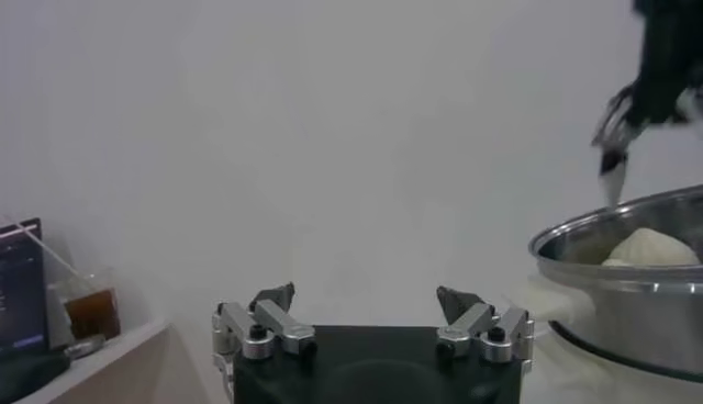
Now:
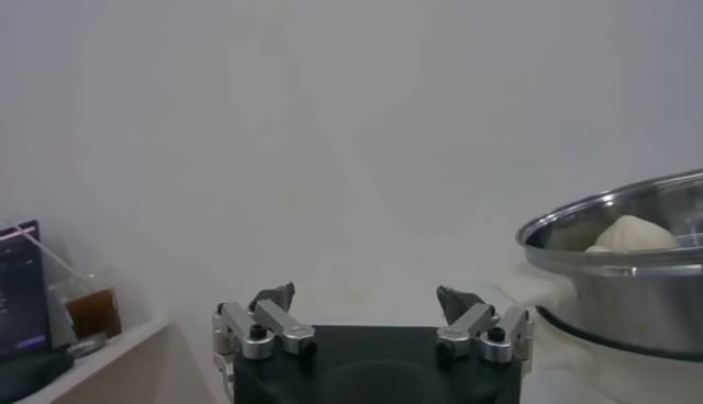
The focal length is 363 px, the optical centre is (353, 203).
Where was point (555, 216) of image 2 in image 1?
[568, 227]
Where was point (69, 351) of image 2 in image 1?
[66, 353]
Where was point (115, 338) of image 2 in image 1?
[114, 340]
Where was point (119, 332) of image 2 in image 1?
[117, 333]
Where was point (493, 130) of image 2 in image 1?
[503, 137]
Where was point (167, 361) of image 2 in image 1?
[166, 364]
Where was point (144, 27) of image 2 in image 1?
[153, 27]
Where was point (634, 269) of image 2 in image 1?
[656, 285]
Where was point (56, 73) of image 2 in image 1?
[64, 70]
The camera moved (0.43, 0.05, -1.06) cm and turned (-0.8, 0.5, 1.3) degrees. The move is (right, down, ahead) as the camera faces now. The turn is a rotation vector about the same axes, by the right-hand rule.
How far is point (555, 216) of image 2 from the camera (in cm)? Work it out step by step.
In image 1: (568, 227)
Lens distortion: small
Without the rotation = (568, 227) rotated by (0.8, -0.5, -1.3) degrees = (564, 217)
Shift in x = 564 − 555 = 9 px, too small to triangulate
Depth ≈ 45.0 cm
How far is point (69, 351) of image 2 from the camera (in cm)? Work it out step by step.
In image 1: (66, 353)
Lens distortion: small
Without the rotation = (66, 353) rotated by (0.8, -0.5, -1.3) degrees = (66, 355)
Shift in y = 355 − 351 = 4 px, too small to triangulate
Depth ≈ 55.2 cm
